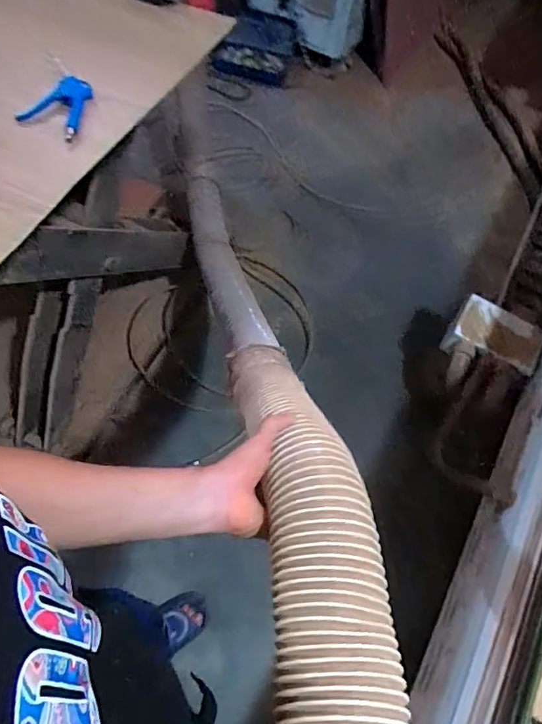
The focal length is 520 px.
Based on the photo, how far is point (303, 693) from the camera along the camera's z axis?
4.017ft

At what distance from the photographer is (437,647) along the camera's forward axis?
3.819 ft

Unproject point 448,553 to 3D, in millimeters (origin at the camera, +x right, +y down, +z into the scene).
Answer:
(568, 612, 1656)

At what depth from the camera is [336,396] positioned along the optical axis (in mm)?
2009

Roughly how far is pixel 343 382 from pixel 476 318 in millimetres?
594

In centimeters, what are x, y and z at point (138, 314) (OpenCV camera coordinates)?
(-42.7, -15.3, 165.9)

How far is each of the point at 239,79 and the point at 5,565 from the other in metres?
2.115

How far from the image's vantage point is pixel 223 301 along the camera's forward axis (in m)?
1.574

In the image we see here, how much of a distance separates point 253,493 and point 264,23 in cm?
175.8

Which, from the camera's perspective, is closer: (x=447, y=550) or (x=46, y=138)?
(x=46, y=138)

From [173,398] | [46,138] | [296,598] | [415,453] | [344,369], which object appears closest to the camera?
[46,138]

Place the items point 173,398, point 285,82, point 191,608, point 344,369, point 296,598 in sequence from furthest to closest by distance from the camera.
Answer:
point 285,82 → point 344,369 → point 173,398 → point 191,608 → point 296,598

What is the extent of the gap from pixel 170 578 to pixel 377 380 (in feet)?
3.247

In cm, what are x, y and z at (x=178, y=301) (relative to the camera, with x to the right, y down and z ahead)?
(-28.9, -18.8, 162.1)

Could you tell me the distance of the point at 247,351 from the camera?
97.3cm

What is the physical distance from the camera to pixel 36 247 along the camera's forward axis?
1.015 meters

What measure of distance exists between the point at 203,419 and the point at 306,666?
2.355ft

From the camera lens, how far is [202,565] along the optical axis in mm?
1545

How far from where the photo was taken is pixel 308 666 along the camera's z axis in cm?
122.6

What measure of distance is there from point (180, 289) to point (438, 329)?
0.869m

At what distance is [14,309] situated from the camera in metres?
1.302

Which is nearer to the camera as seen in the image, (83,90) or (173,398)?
(83,90)

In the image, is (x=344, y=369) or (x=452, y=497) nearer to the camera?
(x=452, y=497)
